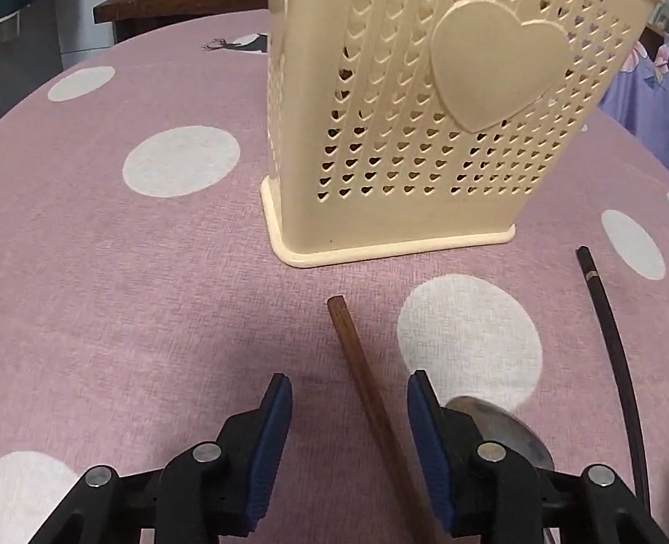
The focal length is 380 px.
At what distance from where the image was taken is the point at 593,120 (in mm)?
355

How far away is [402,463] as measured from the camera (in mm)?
117

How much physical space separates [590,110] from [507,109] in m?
0.05

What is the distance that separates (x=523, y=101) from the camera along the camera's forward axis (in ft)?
0.37

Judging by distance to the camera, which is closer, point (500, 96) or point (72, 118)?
point (500, 96)

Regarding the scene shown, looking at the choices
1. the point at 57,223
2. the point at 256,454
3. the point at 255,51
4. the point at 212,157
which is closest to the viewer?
the point at 256,454

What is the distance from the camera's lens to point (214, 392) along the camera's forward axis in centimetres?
12.5

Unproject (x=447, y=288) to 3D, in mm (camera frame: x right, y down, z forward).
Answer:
(52, 7, 167)

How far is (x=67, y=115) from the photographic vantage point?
0.727ft

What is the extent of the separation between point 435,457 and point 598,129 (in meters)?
0.45

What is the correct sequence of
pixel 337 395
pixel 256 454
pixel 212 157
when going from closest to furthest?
pixel 256 454, pixel 337 395, pixel 212 157

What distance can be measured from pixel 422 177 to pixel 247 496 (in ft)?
0.40

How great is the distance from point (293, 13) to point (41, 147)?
232 mm

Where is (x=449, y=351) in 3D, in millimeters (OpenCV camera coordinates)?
(47, 33, 147)

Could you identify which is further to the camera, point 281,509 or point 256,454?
point 281,509

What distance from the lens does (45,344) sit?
0.400ft

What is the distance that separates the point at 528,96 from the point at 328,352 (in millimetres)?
121

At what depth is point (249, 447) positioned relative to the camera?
0.08 meters

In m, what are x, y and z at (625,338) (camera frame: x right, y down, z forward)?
(0.164, 0.036, 0.163)

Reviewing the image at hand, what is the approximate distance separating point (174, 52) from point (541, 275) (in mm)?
363

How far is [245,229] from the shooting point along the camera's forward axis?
17.2cm

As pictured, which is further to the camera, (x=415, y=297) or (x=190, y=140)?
(x=190, y=140)

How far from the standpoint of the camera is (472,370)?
0.14 meters
